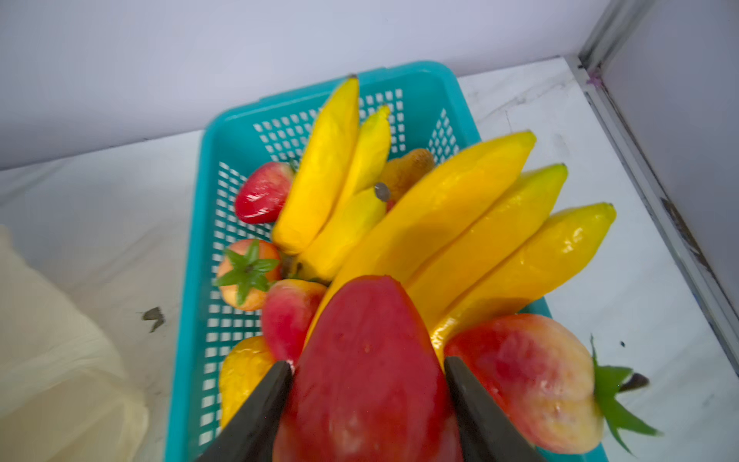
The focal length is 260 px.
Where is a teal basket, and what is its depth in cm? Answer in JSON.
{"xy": [260, 132], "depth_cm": 29.1}
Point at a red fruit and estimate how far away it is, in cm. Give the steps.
Location: (265, 189)
Edges: (249, 223), (279, 162)
Apparent size = sqrt((279 - 249)^2 + (223 - 162)^2) = 68 px
Actual size: about 6.7 cm
Distance = focal length * actual size / apparent size = 260 * 6.7 / 68 = 25.6 cm
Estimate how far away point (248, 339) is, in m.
0.209
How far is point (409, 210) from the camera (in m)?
0.142
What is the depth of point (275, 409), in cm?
7.4
